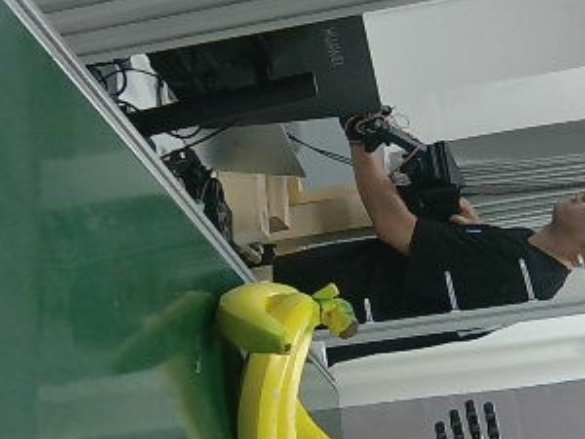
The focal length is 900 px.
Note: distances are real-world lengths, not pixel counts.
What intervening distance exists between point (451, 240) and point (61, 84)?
1496 mm

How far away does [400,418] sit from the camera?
1723 millimetres

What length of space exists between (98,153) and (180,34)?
0.604 ft

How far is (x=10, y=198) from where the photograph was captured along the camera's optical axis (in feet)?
1.387

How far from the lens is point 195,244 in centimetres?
75.3

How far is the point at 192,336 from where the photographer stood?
697 mm

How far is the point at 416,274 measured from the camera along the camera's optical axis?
1904mm

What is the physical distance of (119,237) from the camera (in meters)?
0.568

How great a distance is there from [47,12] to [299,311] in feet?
1.131

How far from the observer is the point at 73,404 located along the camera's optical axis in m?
0.456

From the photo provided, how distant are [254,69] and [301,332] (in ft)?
1.970

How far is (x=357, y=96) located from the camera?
1461 mm

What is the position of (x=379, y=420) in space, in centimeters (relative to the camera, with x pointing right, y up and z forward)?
(16.8, -38.9, 173.0)

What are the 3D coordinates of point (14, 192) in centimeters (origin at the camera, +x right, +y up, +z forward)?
(-13.2, 1.3, 42.8)

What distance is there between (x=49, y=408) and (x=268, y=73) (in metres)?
0.968

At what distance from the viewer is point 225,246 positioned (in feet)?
2.807

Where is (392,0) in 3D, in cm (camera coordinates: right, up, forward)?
(7.5, 16.4, 68.0)
